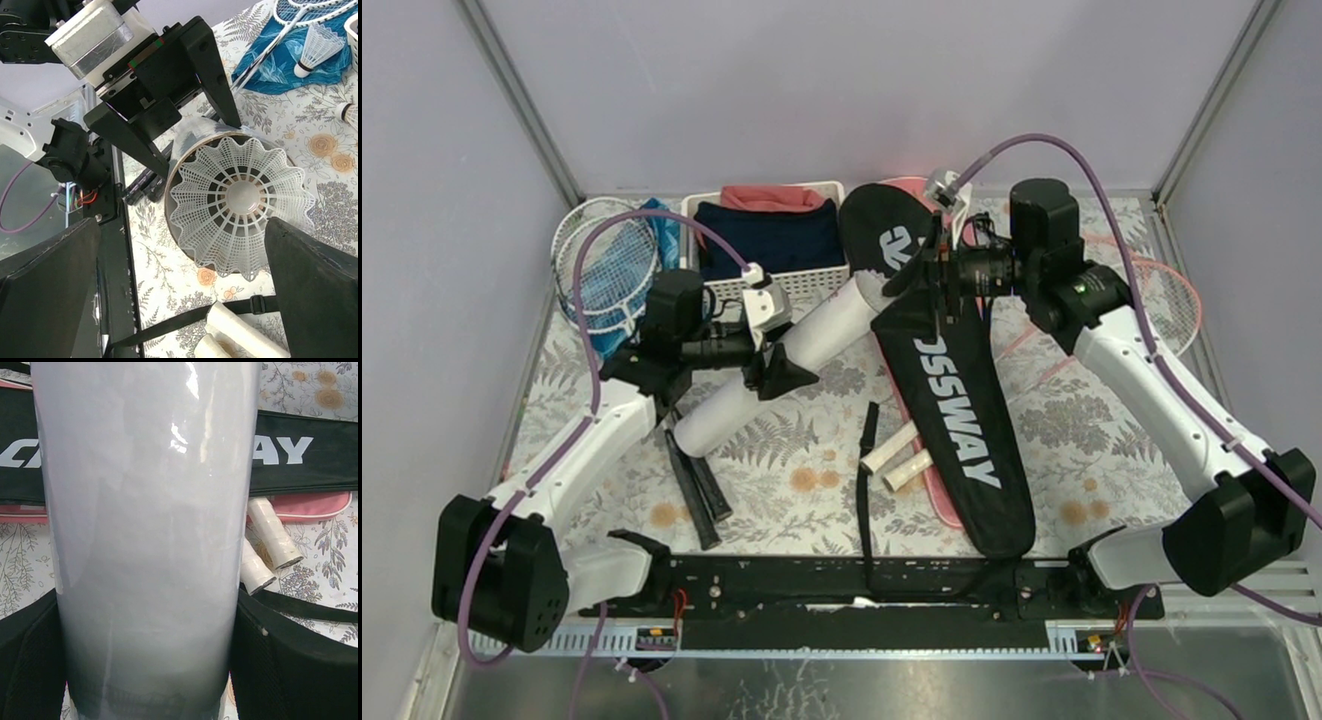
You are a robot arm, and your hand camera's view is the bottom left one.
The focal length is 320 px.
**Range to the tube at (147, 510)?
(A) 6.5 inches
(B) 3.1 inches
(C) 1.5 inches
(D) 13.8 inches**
B

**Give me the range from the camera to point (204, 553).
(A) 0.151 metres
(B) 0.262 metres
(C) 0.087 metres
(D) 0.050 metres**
C

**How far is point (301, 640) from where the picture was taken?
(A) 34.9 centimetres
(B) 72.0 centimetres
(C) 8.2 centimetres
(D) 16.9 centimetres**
C

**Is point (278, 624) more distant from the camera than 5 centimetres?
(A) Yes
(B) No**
A

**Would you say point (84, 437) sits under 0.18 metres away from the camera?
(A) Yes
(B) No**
A

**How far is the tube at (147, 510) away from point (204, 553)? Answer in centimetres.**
2.0 centimetres

